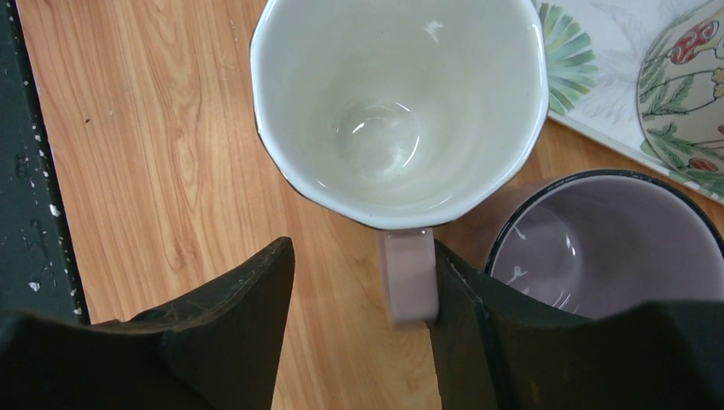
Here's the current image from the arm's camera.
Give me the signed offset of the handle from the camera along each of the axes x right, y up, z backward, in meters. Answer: (0.014, -0.013, -0.111)
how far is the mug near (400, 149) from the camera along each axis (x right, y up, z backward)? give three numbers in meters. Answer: (0.022, 0.028, -0.193)
